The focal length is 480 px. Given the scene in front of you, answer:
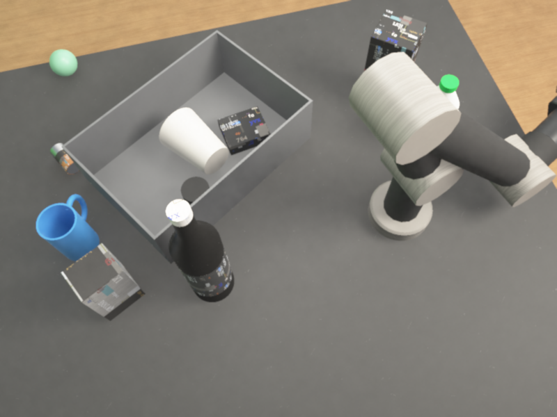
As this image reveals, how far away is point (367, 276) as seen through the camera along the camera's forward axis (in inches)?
34.22

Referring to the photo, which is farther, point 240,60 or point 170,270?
point 240,60

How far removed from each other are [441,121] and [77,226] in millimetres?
608

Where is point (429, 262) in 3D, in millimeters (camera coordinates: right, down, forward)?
(275, 98, 878)

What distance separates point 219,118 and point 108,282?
1.429 ft

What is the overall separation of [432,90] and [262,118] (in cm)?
50.6

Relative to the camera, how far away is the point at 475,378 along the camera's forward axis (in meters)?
0.790

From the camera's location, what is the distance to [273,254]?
89.1 centimetres

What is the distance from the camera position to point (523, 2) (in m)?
2.201

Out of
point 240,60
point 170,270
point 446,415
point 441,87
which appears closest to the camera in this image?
point 446,415

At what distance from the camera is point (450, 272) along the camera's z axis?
86.9 centimetres

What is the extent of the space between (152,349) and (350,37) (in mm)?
796

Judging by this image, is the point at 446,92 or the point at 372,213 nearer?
the point at 446,92

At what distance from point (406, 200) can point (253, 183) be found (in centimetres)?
29.4

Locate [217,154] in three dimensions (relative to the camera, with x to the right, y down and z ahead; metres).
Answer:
(-0.115, -0.102, 0.911)

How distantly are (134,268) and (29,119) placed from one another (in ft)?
1.416

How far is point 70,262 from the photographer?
0.894 m

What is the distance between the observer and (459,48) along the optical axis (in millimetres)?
1094

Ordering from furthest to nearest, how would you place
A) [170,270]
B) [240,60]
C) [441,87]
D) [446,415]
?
1. [240,60]
2. [170,270]
3. [441,87]
4. [446,415]

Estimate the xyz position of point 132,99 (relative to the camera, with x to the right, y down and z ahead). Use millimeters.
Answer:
(-276, -206, 915)

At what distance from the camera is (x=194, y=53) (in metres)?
0.963

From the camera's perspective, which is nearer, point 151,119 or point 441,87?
point 441,87

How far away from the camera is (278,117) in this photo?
3.348 feet
